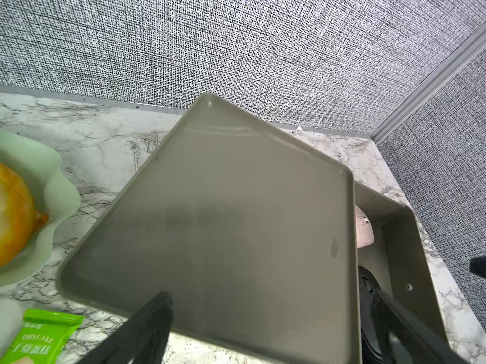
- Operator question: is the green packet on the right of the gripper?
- Nope
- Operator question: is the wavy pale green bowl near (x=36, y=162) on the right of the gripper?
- Nope
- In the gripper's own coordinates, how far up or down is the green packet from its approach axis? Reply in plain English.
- 14.8 cm down in the wrist view.
